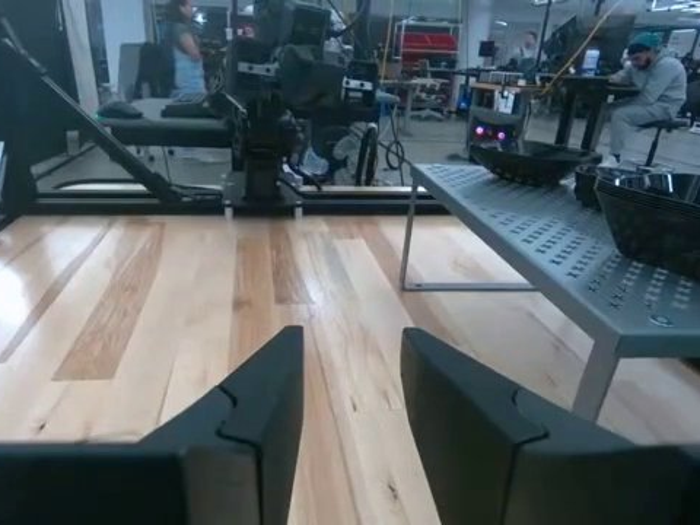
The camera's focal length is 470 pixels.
the spot at x=156, y=184 behind the spot at x=694, y=323 (depth) ... 46.3 cm
measured distance the spot at x=156, y=184 to the spot at x=44, y=435 ... 48.9 cm
the spot at x=44, y=435 range from camera ... 28.3 cm
deeper object, the spot at x=404, y=204 vs the spot at x=648, y=430 ... the spot at x=404, y=204
camera-to-spot at x=381, y=312 distance ... 46.7 cm
